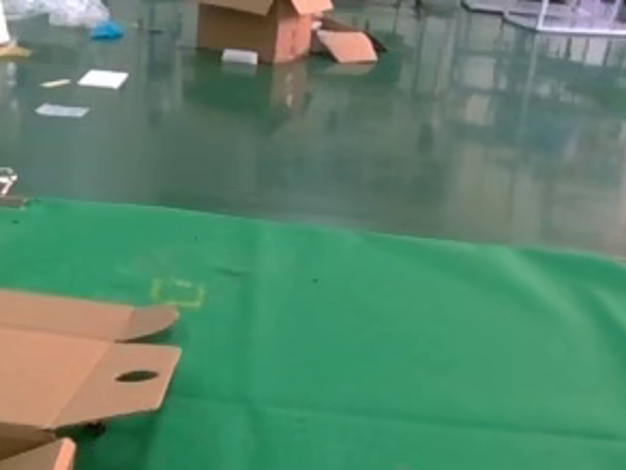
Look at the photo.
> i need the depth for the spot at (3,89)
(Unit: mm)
Around 3355 mm.
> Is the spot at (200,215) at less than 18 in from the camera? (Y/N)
N
